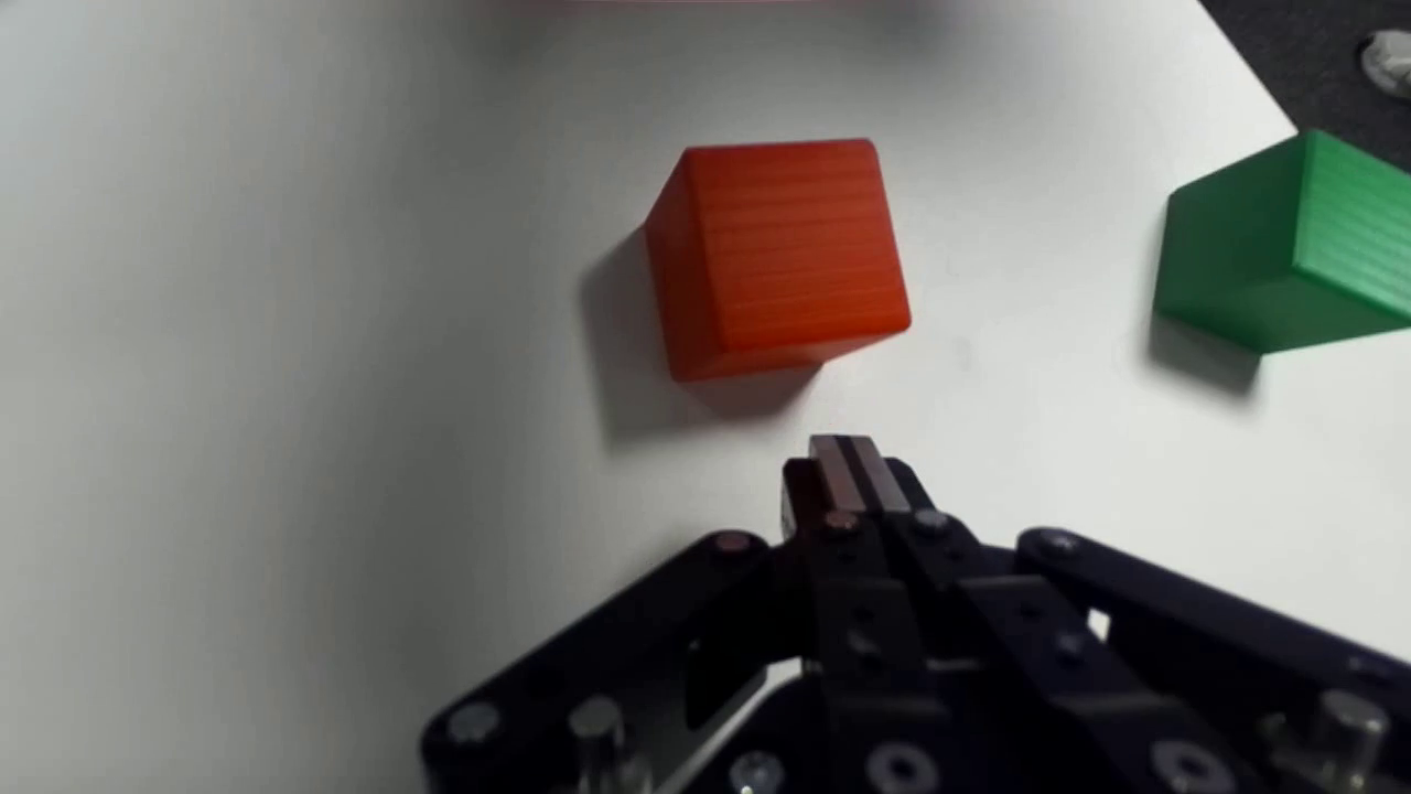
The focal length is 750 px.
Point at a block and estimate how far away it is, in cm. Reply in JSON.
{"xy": [772, 244], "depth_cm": 17.7}
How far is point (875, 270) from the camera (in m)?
0.183
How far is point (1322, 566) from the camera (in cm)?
26.3
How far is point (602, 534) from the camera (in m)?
0.204
